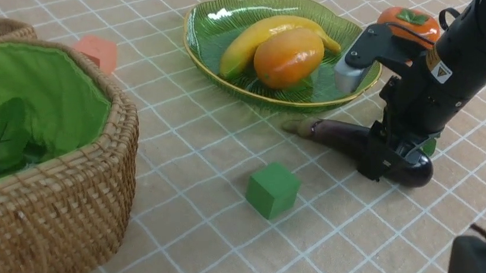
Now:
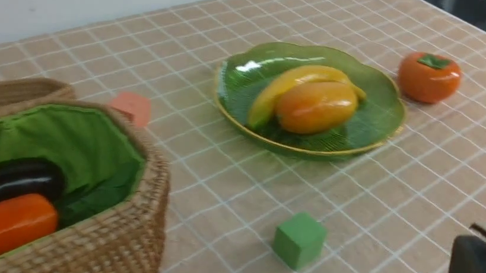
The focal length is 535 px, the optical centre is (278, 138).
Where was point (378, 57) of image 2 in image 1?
[353, 10]
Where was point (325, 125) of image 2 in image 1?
[299, 76]
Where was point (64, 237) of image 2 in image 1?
[29, 177]
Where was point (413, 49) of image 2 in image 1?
[389, 3]
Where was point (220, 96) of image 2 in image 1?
[191, 44]
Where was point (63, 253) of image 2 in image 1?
[27, 193]
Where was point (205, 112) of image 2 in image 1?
[176, 60]
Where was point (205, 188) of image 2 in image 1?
[176, 136]
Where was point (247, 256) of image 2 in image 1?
[220, 204]
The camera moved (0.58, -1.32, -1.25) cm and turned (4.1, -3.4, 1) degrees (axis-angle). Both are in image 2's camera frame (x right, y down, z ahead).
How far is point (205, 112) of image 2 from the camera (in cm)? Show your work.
Same point in image 1: (176, 60)
Lens distortion: small
Corrected for the turn = (176, 60) rotated by (-4.1, 3.4, -1) degrees = (208, 101)
Shift in y = 101 - 112 = -11 px
Pixels from centre = 101 - 138 = -37 px
Depth = (focal length * move down - pixels from centre * move ahead) / shift = (535 * (-1.32) - (-37) * (-1.25)) / (-11) = (-706.2 - 46.25) / (-11) = -752.45 / (-11) = 68.4 cm
